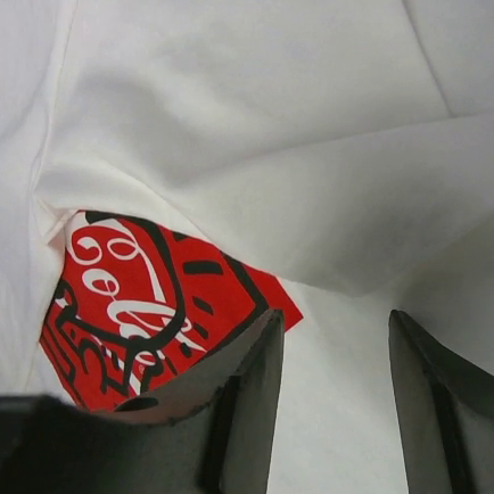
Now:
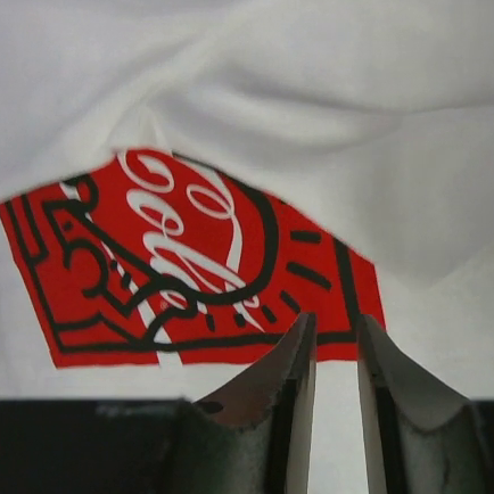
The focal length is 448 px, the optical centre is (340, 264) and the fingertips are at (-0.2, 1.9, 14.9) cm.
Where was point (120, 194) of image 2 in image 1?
[81, 282]
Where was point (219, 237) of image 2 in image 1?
[140, 276]
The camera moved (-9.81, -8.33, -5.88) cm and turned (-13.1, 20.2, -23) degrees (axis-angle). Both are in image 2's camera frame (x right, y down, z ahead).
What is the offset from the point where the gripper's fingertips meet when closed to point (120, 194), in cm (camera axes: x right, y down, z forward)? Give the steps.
Match in image 1: (81, 282)
Lens distortion: small
Without the rotation = (81, 282) rotated by (13.1, -20.2, 23) degrees = (-173, -20)
Parallax in x = -173 - 120 = -293 px
Pixels from centre = -173 - 340 = -513 px
Depth = (focal length × move right - pixels from centre × move ahead) / parallax = (448 × (-9.81) - (-513) × (-5.88)) / (-293) = (-4394.88 - 3016.44) / (-293) = -7411.32 / (-293) = 25.3 cm
Right of the camera ≈ -12.6 cm
Down from the camera ≈ -4.0 cm
Offset = (right, down, depth) - fingertips = (-12.6, -4.0, 25.3) - (-0.2, 1.9, 14.9) = (-12.4, -5.9, 10.4) cm
Would the fingertips close on that exact spot? no
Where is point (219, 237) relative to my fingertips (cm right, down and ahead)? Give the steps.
Match in image 1: (140, 276)
Lens distortion: small
Without the rotation = (140, 276) rotated by (13.1, -20.2, 23) degrees = (-69, 17)
Parallax in x = -69 - 219 = -288 px
Pixels from centre = -69 - 340 = -409 px
Depth = (focal length × move right - pixels from centre × move ahead) / parallax = (448 × (-9.81) - (-409) × (-5.88)) / (-288) = (-4394.88 - 2404.92) / (-288) = -6799.8 / (-288) = 23.6 cm
Right of the camera = (x - centre x) × depth / focal length = (219 - 340) × 23.6 / 448 = -6.4 cm
Down from the camera = (y - centre y) × depth / focal length = (237 - 264) × 23.6 / 448 = -1.4 cm
Offset = (right, down, depth) - fingertips = (-6.4, -1.4, 23.6) - (-0.2, 1.9, 14.9) = (-6.2, -3.3, 8.7) cm
Would the fingertips close on that exact spot? no
